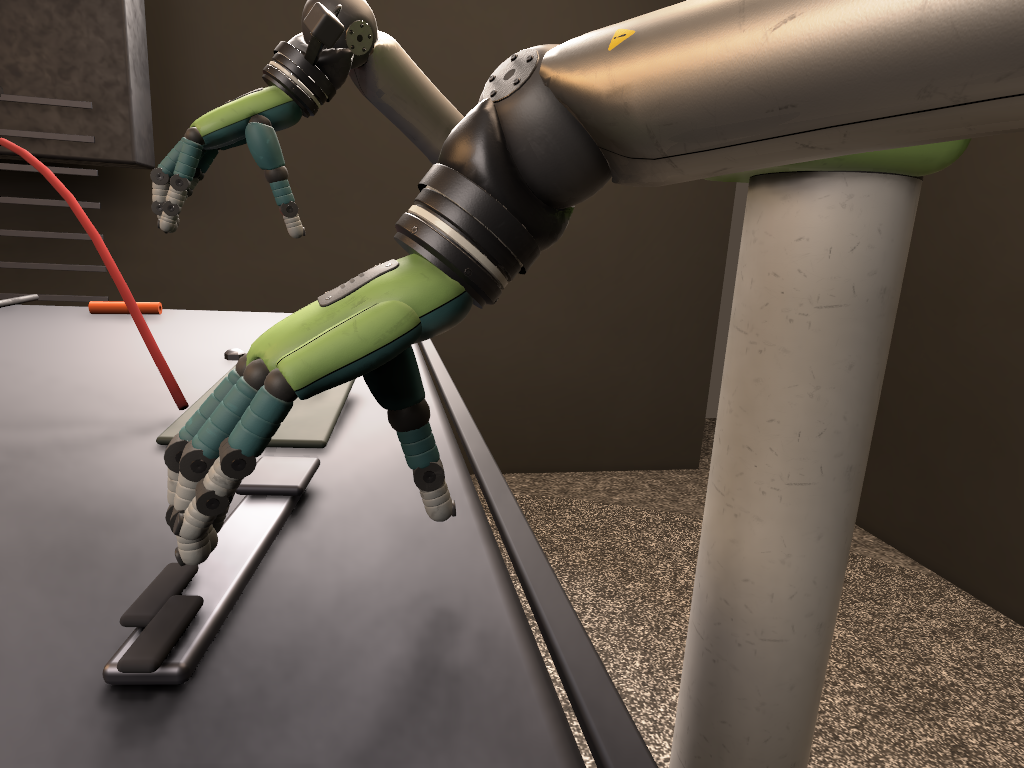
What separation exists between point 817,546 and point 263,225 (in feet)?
6.895

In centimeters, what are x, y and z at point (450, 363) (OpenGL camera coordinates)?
(-24.1, 8.0, -246.4)

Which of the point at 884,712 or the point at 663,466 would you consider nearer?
the point at 884,712

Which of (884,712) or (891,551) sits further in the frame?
(891,551)

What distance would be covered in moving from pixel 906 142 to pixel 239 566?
348 millimetres

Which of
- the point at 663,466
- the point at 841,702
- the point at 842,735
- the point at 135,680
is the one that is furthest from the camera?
the point at 663,466

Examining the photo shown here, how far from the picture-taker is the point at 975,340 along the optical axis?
187.1 cm

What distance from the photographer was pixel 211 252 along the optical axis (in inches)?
86.31

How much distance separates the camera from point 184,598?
29.2cm

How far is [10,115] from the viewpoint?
5.659 ft

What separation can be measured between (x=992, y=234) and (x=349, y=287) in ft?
7.091

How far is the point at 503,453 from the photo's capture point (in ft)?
8.529

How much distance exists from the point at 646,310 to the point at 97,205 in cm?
192.3

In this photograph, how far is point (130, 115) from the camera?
1.785 m

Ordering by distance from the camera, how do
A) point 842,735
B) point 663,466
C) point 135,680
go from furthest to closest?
point 663,466 → point 842,735 → point 135,680

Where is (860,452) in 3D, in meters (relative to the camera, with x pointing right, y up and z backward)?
(0.336, -0.066, -0.606)

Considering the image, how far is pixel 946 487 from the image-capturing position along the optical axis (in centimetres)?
196.1

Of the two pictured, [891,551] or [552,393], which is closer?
[891,551]

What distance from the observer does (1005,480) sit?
1779 mm

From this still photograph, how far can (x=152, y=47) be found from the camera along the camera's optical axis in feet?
6.617

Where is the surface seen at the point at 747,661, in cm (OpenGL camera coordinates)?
(24.5, -28.9, -65.4)

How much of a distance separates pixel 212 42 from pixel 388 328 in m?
2.284

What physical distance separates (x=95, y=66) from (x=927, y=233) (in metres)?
2.545
